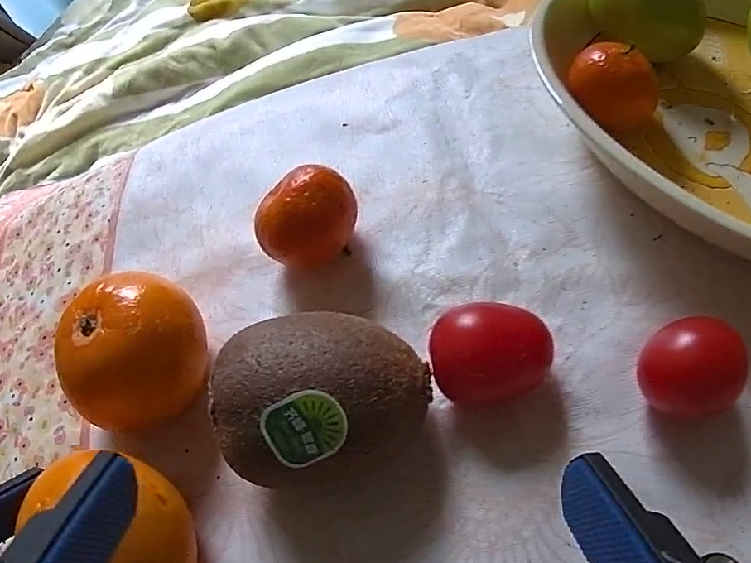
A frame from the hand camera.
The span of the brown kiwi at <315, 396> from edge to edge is 6.0 centimetres.
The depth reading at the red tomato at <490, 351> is 13.2 centimetres.
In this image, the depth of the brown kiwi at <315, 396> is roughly 12.3 centimetres.
